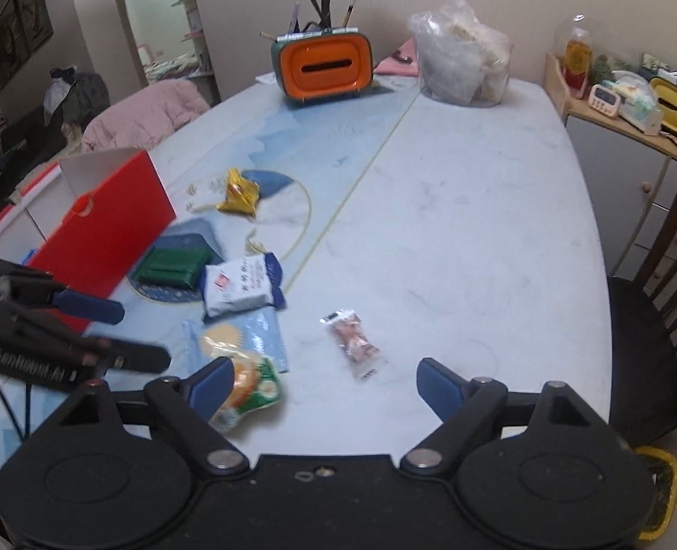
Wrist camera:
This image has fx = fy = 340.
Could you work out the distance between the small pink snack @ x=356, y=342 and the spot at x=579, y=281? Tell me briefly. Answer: roughly 22.9 centimetres
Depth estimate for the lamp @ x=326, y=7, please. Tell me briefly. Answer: Around 71.0 centimetres.
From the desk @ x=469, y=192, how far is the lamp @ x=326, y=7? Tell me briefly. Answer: Close to 74.2 centimetres.
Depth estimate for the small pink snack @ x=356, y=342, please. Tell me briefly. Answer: Estimated at 24.5 centimetres.
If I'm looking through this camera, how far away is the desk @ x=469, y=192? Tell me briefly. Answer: Estimated at 37.5 centimetres.
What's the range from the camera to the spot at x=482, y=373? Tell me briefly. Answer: Depth: 22.6 centimetres.
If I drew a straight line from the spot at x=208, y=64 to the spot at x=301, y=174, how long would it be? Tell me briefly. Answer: Approximately 298.5 centimetres.
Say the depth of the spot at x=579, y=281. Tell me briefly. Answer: 26.9 centimetres from the camera.
